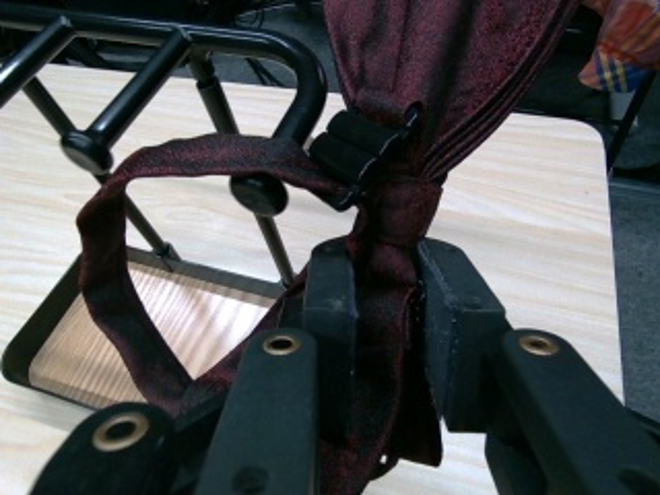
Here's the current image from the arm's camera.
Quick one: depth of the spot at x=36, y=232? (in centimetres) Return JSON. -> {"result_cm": 35.6}
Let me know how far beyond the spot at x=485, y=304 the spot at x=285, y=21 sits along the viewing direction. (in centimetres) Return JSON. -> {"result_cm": 150.5}
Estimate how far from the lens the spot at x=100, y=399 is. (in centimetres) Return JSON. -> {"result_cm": 26.1}
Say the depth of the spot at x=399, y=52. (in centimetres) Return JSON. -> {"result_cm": 9.0}
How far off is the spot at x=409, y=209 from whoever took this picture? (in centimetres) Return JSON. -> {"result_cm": 9.4}
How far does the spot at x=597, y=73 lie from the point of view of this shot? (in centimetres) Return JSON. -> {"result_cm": 78.7}
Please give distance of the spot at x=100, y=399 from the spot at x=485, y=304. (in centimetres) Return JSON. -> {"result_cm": 25.7}
